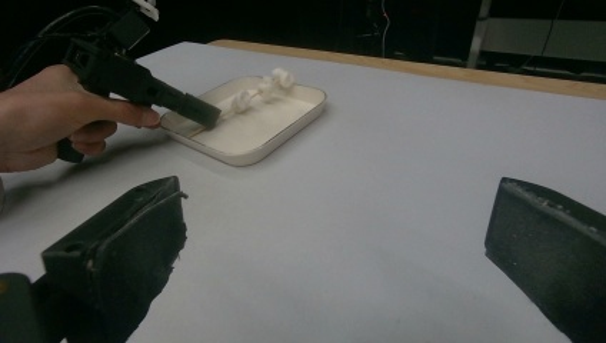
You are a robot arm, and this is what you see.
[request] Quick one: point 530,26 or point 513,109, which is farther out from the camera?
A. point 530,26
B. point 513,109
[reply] A. point 530,26
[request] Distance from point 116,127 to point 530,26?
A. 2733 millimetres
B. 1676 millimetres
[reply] B. 1676 millimetres
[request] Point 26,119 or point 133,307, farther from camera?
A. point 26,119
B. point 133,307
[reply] A. point 26,119
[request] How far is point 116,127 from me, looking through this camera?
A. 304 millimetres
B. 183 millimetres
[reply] A. 304 millimetres
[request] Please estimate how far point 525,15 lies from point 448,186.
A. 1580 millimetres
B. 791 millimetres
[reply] A. 1580 millimetres
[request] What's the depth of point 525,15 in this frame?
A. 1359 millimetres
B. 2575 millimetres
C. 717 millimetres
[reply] A. 1359 millimetres
